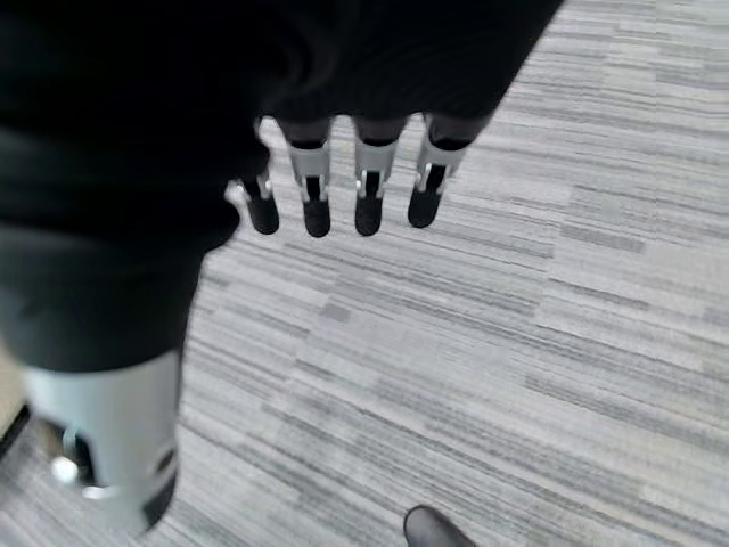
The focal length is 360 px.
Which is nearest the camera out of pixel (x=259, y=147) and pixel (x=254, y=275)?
Pixel (x=259, y=147)
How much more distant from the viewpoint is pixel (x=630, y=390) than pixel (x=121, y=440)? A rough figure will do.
~0.43 m
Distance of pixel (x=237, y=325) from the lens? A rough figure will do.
~0.70 m
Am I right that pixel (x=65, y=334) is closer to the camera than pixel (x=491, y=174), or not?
Yes
